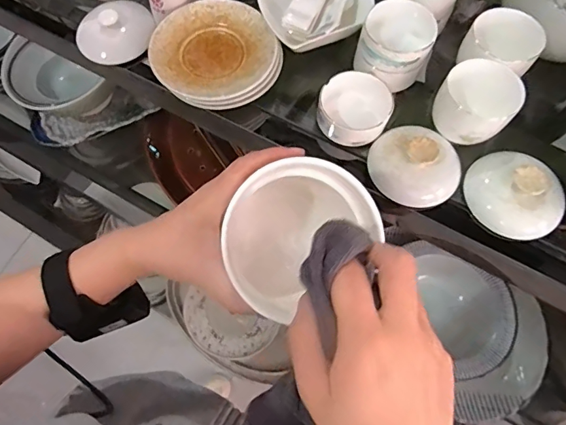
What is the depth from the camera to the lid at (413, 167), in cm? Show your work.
Edge pixels: (366, 167), (461, 167)
Actual size across the line of sight ≈ 9.7 cm
Size in the image = 461 − 366 = 95 px
Focal length ≈ 450 px
Distance from the camera = focal length × actual size / size in the image = 450 × 9.7 / 95 = 45.9 cm
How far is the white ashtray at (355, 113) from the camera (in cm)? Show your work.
Edge pixels: (317, 109), (394, 109)
Actual size across the line of sight ≈ 8.4 cm
Size in the image = 394 − 317 = 77 px
Distance from the camera = focal length × actual size / size in the image = 450 × 8.4 / 77 = 49.1 cm
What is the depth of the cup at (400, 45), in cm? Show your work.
Edge pixels: (415, 2), (377, 78)
Actual size across the line of sight ≈ 9.4 cm
Size in the image = √((415 − 377)² + (78 − 2)²) = 85 px
Distance from the camera = focal length × actual size / size in the image = 450 × 9.4 / 85 = 49.8 cm
